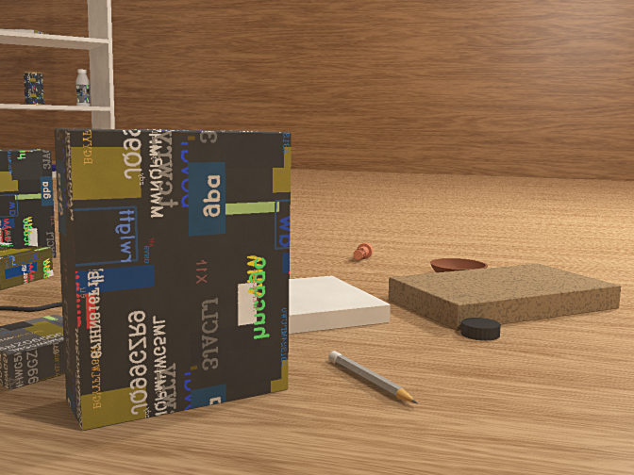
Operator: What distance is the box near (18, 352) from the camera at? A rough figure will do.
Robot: 526 mm
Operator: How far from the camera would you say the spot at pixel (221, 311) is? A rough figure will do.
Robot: 496 mm
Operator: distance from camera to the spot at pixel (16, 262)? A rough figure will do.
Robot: 847 mm
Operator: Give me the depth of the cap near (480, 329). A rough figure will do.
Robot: 667 mm
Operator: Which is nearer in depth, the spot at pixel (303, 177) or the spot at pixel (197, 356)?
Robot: the spot at pixel (197, 356)
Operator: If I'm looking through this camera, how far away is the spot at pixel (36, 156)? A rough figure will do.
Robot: 991 mm
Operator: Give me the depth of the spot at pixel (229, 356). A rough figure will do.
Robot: 505 mm
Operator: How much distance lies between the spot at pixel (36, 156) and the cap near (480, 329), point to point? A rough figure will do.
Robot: 692 mm
